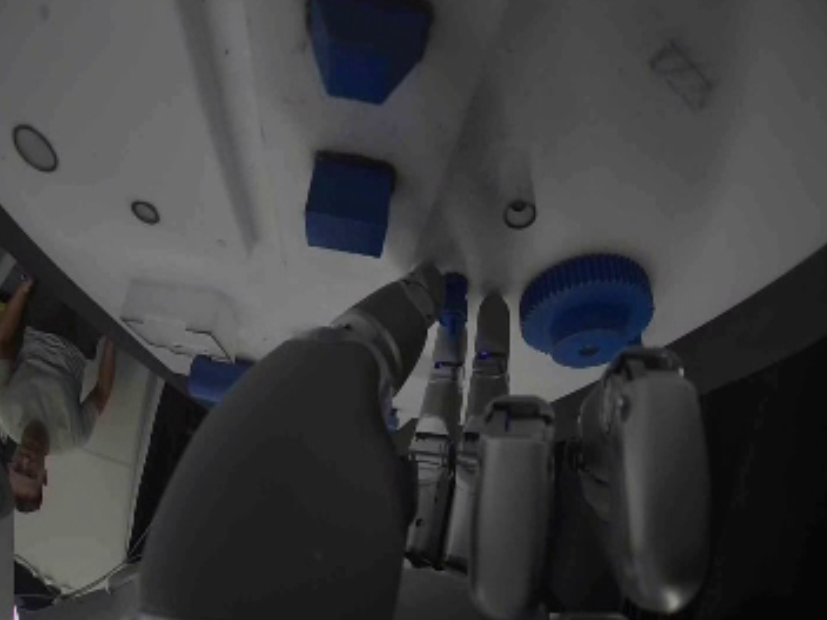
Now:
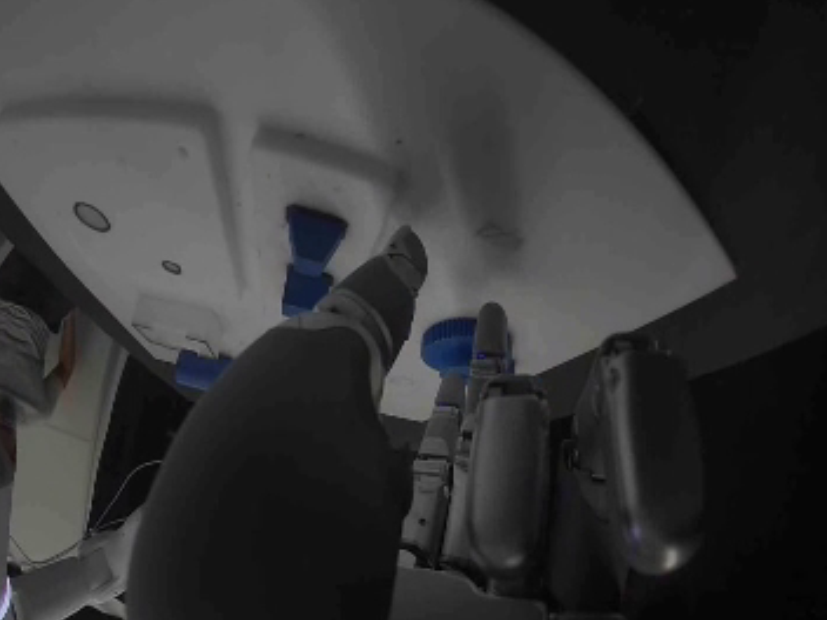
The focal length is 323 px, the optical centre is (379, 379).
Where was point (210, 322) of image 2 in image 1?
[218, 309]
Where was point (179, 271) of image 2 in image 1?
[157, 217]
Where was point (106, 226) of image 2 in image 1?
[54, 161]
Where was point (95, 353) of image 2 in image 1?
[135, 380]
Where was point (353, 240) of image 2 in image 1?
[442, 64]
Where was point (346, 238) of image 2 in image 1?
[428, 61]
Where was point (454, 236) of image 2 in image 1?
[611, 75]
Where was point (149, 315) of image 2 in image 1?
[142, 306]
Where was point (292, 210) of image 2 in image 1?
out of view
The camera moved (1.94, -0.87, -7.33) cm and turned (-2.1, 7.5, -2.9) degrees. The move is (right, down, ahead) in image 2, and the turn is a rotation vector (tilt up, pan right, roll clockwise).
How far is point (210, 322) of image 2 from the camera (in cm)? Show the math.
Match in image 1: (218, 309)
Lens distortion: too large to triangulate
Depth: about 22.7 cm
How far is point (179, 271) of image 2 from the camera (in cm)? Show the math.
Match in image 1: (157, 217)
Lens distortion: too large to triangulate
Depth: about 16.2 cm
